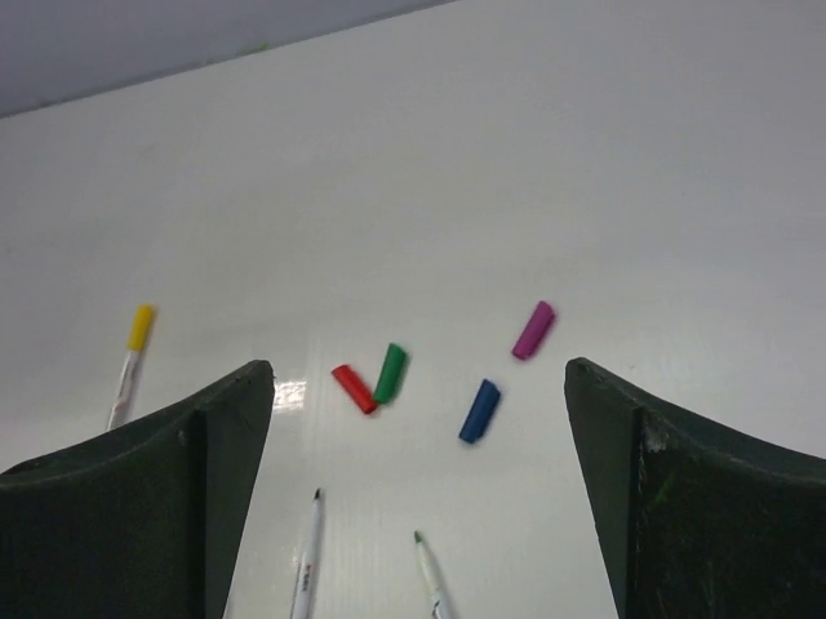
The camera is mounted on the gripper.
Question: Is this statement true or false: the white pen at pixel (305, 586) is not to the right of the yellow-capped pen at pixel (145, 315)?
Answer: False

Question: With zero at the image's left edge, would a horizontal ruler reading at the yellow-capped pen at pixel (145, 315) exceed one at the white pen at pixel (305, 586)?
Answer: No

